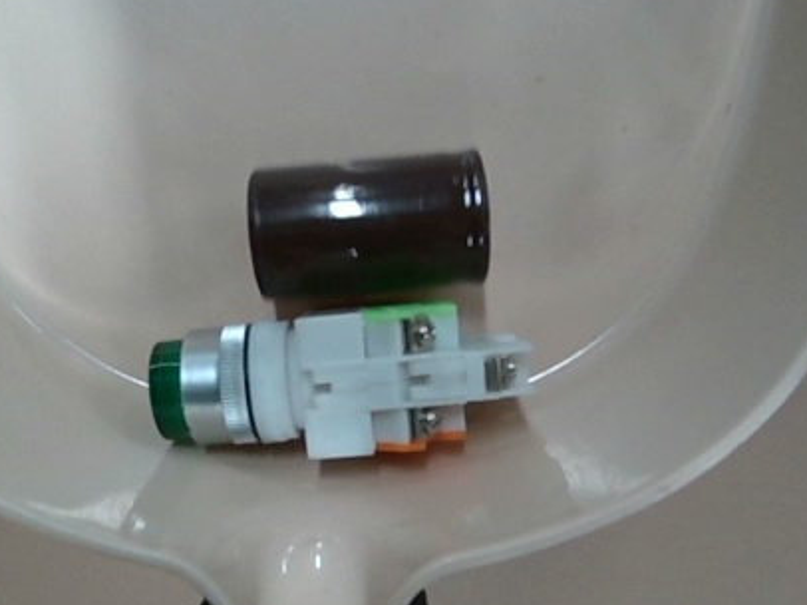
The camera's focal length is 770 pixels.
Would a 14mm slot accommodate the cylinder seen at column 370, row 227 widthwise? Nope
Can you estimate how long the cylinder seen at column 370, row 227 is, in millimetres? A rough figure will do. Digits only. 56
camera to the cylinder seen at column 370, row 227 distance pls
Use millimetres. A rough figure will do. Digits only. 183
